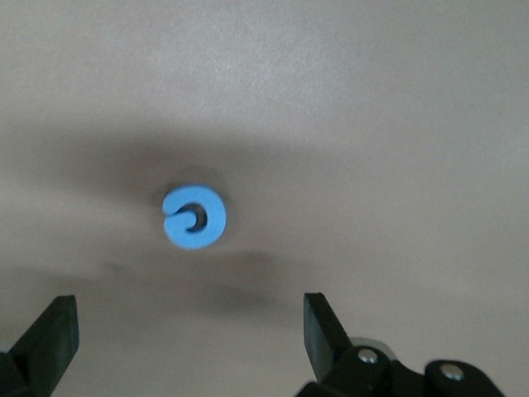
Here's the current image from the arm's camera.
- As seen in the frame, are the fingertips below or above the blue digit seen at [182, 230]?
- below
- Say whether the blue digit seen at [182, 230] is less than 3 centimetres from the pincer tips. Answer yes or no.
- no
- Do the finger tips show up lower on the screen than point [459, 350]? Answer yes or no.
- no
